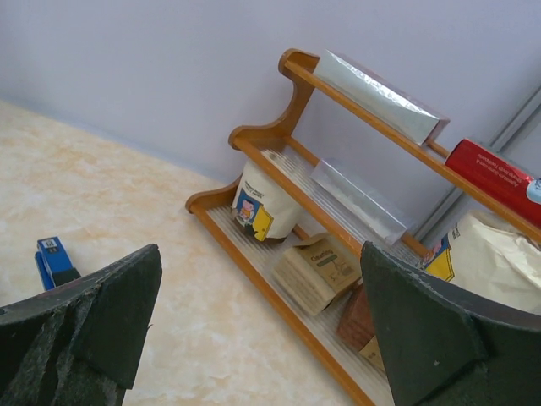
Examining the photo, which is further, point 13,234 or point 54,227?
point 54,227

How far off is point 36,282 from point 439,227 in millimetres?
711

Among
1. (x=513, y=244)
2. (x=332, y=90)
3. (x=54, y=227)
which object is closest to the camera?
(x=513, y=244)

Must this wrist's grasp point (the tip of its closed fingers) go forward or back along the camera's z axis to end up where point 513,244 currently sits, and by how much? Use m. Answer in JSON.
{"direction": "forward", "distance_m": 0.186}

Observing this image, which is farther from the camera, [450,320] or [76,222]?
[76,222]

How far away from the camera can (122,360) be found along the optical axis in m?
0.106

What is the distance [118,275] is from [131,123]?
65.9cm

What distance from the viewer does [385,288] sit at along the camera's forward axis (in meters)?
0.120

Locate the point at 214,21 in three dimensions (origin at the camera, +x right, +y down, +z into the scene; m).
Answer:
(-0.095, -0.310, 0.554)

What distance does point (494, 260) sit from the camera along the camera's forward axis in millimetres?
334

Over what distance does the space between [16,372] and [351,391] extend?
0.441 metres

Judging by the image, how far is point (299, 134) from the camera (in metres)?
0.647

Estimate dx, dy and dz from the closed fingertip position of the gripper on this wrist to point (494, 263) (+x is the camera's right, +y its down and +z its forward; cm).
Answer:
(23.2, 3.8, 18.4)

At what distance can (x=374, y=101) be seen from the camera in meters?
0.441

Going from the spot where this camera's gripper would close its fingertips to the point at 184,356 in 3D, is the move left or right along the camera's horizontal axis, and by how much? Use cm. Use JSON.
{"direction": "left", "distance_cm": 10.4}

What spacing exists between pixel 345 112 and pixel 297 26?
6.74 inches

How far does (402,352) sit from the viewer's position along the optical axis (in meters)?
0.105

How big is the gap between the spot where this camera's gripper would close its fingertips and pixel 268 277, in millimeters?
401

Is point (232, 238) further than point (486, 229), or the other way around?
point (232, 238)

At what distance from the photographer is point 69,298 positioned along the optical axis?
8.3cm

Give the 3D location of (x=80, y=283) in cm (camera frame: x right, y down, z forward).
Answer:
(-5.5, 2.3, 9.5)

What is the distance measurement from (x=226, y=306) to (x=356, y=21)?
0.486m

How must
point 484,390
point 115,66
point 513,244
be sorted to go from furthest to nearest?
point 115,66 → point 513,244 → point 484,390

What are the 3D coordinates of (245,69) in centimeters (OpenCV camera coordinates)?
(-4.5, -24.4, 59.3)

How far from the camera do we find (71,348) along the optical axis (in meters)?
0.078

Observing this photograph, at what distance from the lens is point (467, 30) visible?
50.3 centimetres

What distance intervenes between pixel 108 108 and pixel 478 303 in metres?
0.738
